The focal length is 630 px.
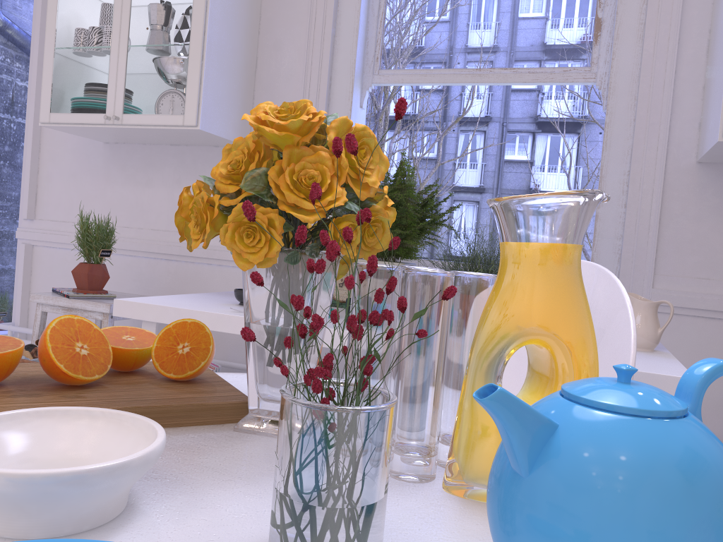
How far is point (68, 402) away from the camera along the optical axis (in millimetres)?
613

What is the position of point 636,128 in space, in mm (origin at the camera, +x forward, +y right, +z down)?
(2274, 999, -519)

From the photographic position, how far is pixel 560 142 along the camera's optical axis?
18.2 ft

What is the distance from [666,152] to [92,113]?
2.26 metres

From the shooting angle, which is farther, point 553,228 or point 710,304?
point 710,304

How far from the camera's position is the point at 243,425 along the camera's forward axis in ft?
2.12

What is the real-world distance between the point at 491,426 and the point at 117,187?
2907 mm

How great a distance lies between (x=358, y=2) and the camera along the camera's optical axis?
2671 mm

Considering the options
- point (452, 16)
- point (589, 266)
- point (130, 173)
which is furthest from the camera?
point (130, 173)

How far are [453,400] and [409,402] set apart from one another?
2.4 inches

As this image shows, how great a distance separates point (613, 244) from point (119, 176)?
2.27 m

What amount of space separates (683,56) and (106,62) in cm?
223

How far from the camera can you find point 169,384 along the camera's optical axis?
0.72m

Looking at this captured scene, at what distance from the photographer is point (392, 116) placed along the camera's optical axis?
6.07 meters

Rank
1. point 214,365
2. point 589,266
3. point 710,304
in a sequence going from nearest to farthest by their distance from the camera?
point 589,266, point 710,304, point 214,365

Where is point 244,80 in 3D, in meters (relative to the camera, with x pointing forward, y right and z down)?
(2.72, -0.51, -0.83)

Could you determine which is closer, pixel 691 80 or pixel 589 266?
pixel 589 266

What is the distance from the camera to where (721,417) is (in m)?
2.18

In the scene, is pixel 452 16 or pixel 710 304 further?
pixel 452 16

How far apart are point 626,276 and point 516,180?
352 cm

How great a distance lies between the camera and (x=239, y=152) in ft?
1.99

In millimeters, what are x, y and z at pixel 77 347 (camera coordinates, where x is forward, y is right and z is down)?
(677, -307, 83)

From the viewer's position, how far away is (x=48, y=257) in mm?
3210
